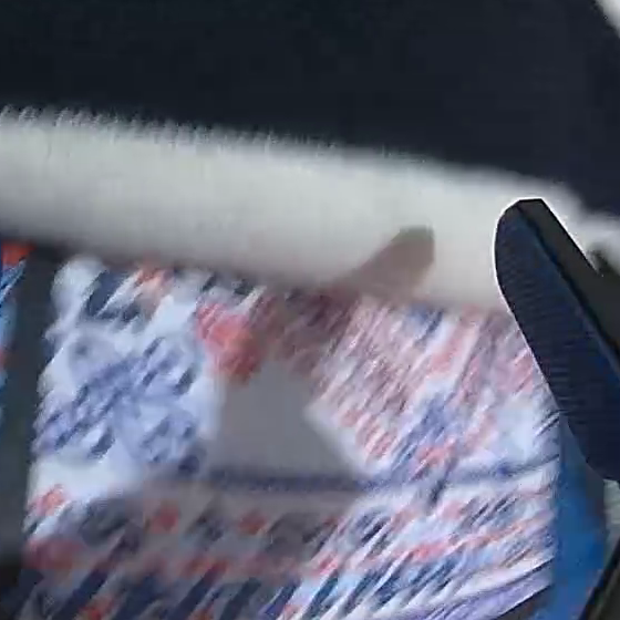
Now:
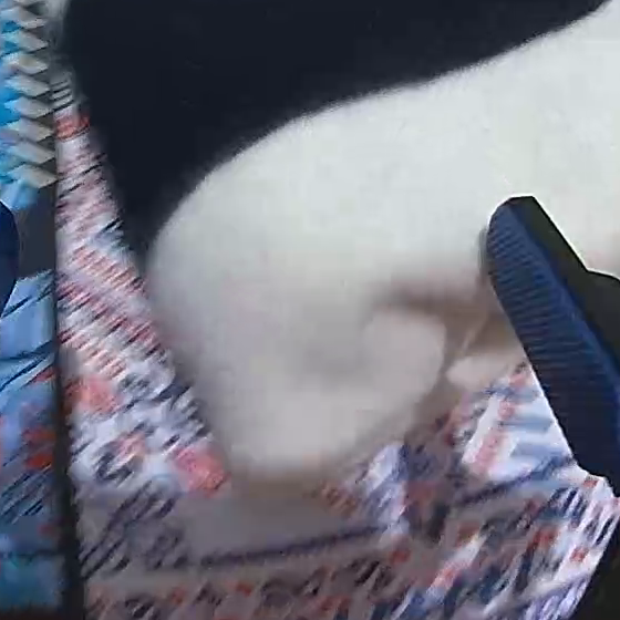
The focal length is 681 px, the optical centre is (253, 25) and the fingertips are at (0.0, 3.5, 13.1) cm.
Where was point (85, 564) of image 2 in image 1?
[41, 435]
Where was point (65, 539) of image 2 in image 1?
[12, 385]
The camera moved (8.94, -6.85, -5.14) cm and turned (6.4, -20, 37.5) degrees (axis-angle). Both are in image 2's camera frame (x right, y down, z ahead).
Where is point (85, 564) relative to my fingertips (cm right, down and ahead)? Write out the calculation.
Match in image 1: (41, 435)
Lens distortion: too large to triangulate
Depth ~ 13.3 cm
Right of the camera ~ -4.4 cm
Down from the camera ~ 14.1 cm
Offset = (right, down, depth) - fingertips = (-4.4, 14.1, 13.3) - (0.0, 3.5, 13.1) = (-4.4, 10.6, 0.2) cm
If I closed now, would that point be between the fingertips? no
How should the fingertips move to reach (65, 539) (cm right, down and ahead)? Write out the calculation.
Match in image 1: (12, 385)
Lens distortion: too large to triangulate
Depth ~ 13.9 cm
Right of the camera ~ -5.0 cm
Down from the camera ~ 13.8 cm
Offset = (right, down, depth) - fingertips = (-5.0, 13.8, 13.9) - (0.0, 3.5, 13.1) = (-5.0, 10.3, 0.8) cm
If I closed now, would that point be between the fingertips? no
